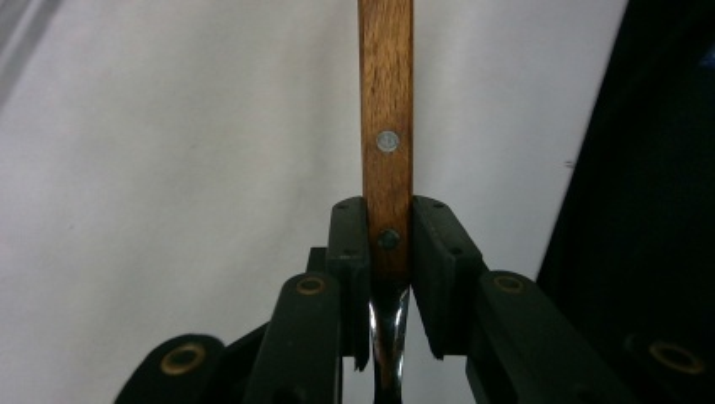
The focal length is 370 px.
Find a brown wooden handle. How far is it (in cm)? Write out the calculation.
Pixel: (378, 26)
Edge pixels: (363, 140), (410, 140)
Span in the image = 410 - 363 = 47 px
True span ≈ 1.1 cm
Distance from the camera = focal length * true span / span in the image = 370 * 1.1 / 47 = 8.7 cm
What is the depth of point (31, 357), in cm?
13.3
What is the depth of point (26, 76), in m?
0.15
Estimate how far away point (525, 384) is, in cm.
4.9
